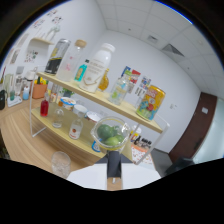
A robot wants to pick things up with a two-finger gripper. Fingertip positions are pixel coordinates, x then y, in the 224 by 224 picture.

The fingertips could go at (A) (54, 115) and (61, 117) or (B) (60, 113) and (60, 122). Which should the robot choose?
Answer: B

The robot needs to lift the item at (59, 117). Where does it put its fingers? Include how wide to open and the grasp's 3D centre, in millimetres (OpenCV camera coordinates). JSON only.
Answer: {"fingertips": [[49, 114], [65, 118]], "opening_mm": 63, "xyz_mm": [-192, 14, 267]}

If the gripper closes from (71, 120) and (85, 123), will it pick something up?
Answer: Yes

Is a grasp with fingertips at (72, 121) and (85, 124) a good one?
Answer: Yes

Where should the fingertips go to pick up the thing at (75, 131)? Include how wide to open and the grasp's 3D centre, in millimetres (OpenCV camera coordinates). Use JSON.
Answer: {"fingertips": [[71, 119], [85, 123]], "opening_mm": 46, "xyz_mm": [-105, 29, 260]}

